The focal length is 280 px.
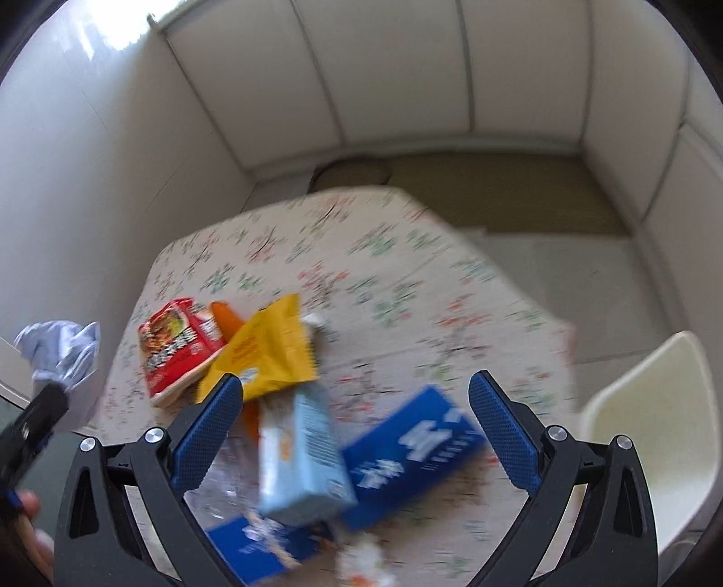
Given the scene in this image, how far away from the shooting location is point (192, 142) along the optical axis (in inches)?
24.95

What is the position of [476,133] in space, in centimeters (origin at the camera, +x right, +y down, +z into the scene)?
(36.8, -50.1, 67.7)

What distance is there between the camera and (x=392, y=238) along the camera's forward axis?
0.955 ft

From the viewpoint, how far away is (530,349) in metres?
0.20

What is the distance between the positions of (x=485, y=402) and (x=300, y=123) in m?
0.88

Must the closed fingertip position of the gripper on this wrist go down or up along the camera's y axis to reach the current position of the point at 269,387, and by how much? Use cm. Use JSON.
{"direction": "down", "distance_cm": 2.5}

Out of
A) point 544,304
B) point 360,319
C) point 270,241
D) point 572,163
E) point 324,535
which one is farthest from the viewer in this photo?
point 572,163

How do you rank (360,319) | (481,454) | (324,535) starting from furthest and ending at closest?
(360,319), (481,454), (324,535)

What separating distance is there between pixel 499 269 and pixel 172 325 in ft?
1.89

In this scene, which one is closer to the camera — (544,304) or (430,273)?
(430,273)

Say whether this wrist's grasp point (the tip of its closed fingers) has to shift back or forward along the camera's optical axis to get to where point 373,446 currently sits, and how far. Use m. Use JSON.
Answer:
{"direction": "forward", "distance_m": 0.030}

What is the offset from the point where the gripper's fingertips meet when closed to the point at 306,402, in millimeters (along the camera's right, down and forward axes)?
(-33, 31, 40)

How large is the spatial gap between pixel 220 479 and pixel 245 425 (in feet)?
0.24

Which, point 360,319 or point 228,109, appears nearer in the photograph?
point 360,319

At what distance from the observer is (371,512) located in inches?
5.34

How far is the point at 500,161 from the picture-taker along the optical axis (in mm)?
689

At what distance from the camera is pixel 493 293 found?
0.748ft

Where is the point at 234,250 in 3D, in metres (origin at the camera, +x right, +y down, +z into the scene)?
(-0.160, -0.064, 0.339)

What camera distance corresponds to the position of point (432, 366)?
0.707ft

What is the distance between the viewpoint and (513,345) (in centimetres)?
20.2

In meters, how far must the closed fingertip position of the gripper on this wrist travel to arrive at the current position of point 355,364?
0.10

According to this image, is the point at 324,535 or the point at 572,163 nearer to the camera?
the point at 324,535

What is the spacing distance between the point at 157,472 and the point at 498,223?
70.3 centimetres

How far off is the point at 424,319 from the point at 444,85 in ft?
2.30

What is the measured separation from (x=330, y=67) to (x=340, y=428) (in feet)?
2.63

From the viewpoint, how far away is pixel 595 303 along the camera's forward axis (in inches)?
16.67

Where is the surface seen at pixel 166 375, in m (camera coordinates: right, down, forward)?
(-0.187, 0.075, 0.222)
